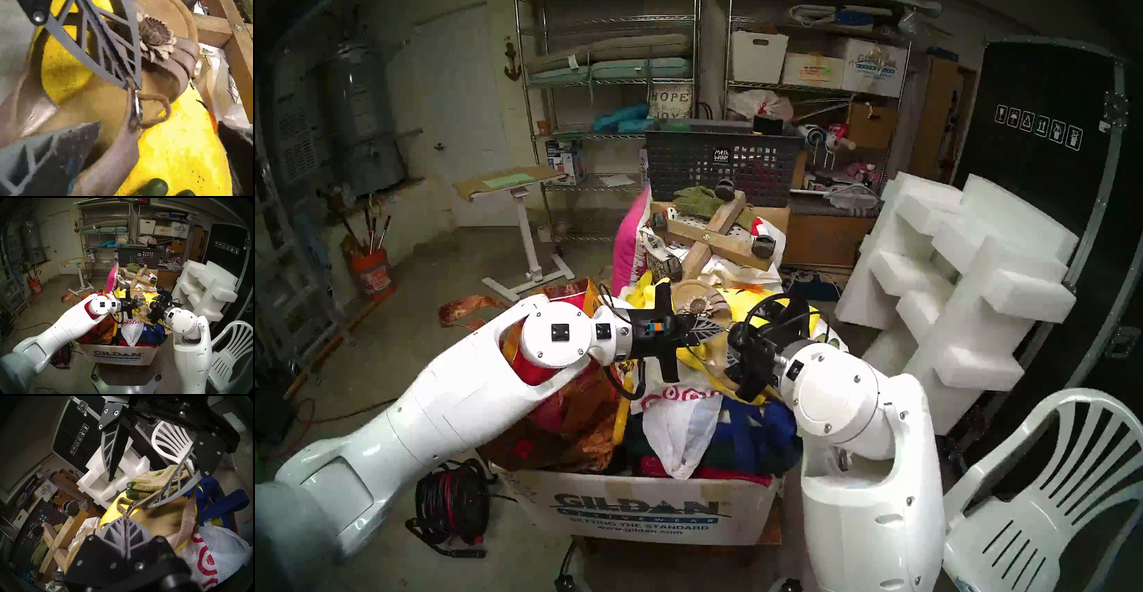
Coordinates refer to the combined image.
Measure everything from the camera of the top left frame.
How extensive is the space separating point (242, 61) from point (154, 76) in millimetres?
205

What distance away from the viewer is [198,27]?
35.0 centimetres

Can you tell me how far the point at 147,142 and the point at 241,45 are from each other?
246 millimetres

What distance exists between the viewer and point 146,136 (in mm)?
233

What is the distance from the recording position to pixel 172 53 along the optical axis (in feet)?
0.740

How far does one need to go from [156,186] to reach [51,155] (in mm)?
132

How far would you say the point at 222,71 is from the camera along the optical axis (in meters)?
0.377

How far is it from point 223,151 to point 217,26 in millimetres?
205

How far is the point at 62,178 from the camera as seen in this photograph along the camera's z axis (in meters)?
0.092

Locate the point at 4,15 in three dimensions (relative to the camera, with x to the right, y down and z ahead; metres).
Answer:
(-0.101, -0.065, 0.187)

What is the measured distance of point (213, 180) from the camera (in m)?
0.291

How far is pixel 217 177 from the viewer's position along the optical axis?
302mm

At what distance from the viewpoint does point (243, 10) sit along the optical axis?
46.8 centimetres

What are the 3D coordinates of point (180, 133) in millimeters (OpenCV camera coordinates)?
(63, 43, 283)

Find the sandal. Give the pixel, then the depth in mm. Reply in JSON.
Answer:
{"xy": [164, 40], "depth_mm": 219}
